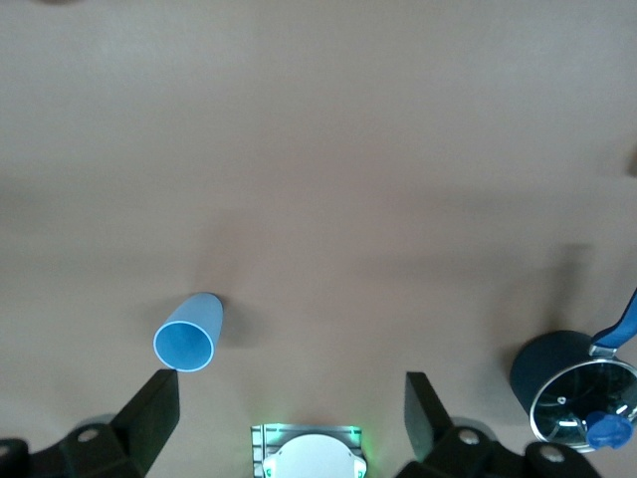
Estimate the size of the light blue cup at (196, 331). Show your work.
Physical size ≈ 11.1 cm
Edges: (164, 363), (222, 306)
Size in pixels = √((222 − 164)² + (363 − 306)²) = 81 px
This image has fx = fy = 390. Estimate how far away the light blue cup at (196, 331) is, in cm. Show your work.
Distance from the camera = focal length × physical size / size in pixels = 390 × 11.1 / 81 = 53.4 cm
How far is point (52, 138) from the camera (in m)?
0.511
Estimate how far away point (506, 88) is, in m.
0.487
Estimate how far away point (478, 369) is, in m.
0.638
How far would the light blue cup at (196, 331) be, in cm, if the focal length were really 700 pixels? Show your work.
Distance from the camera = focal length × physical size / size in pixels = 700 × 11.1 / 81 = 95.9 cm
